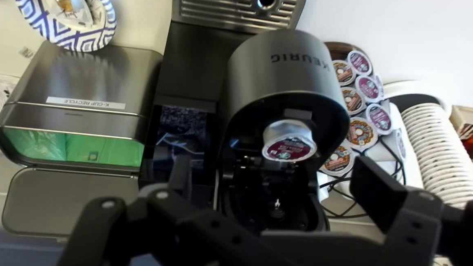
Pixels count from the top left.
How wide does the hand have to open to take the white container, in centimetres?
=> For the white container, the width is 4.7cm.
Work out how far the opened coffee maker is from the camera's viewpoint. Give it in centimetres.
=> The camera sees the opened coffee maker at a depth of 26.7cm.
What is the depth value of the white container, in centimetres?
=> The white container lies at roughly 27.4cm from the camera.
